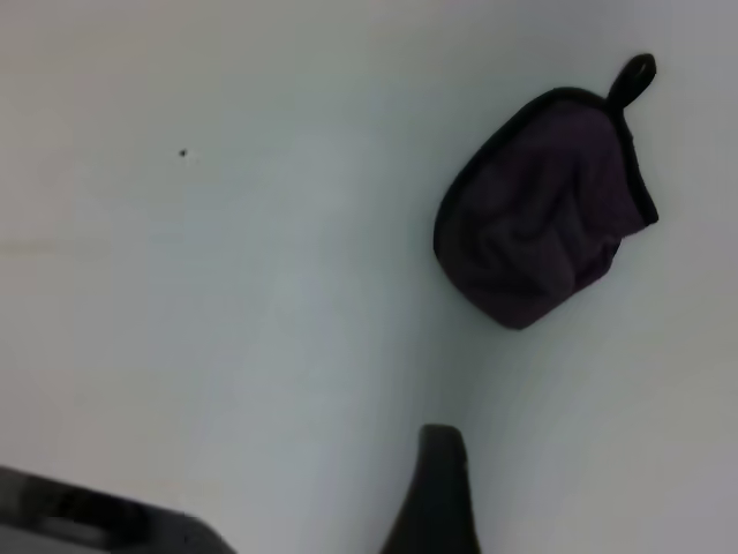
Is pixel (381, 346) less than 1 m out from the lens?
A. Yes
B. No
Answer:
A.
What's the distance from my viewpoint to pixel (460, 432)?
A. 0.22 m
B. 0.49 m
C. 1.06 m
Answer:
B.
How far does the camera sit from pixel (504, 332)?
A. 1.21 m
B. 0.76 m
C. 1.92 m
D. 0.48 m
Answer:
D.
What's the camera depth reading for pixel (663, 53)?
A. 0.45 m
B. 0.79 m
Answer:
A.
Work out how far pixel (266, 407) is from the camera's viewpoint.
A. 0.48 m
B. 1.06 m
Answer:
A.
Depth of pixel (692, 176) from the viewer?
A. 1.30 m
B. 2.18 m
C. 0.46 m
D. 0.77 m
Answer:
C.
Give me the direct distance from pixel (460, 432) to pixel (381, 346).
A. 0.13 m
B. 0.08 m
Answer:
B.
